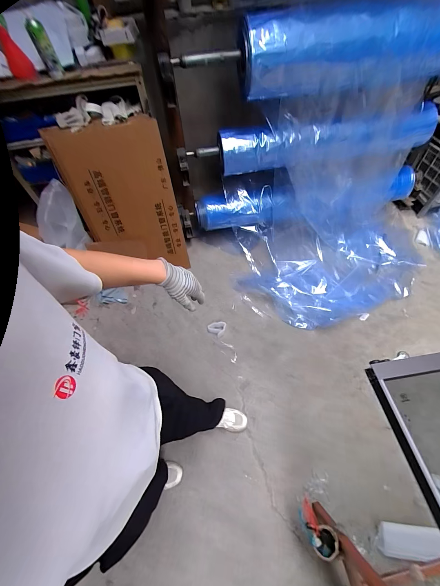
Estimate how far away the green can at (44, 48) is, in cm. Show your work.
Edge pixels: (29, 17), (60, 78)
True span ≈ 26.9 cm
Apparent span = √((60 - 29)² + (78 - 17)²) = 68 px
Focal length ≈ 250 px
Distance = focal length × true span / apparent span = 250 × 26.9 / 68 = 98.9 cm
